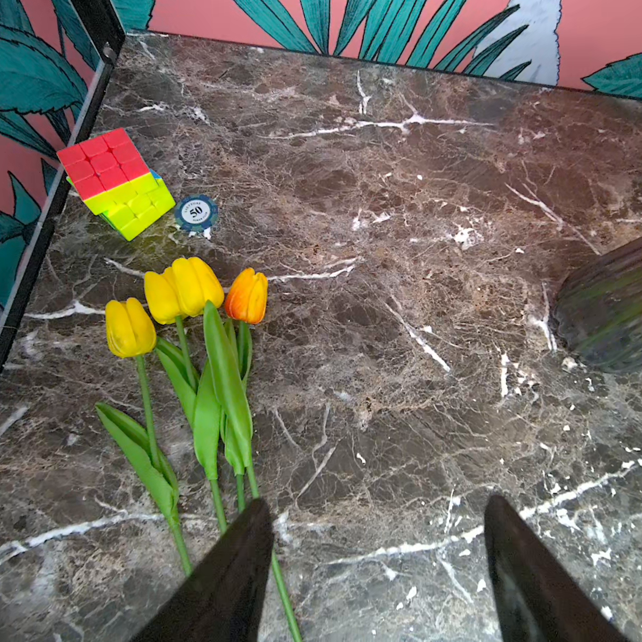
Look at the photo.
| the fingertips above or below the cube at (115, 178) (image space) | Below. |
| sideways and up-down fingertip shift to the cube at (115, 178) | Left by 21 cm, then up by 5 cm. |
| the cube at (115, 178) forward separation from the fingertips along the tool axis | 25 cm. |
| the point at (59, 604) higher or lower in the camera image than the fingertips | Lower. |
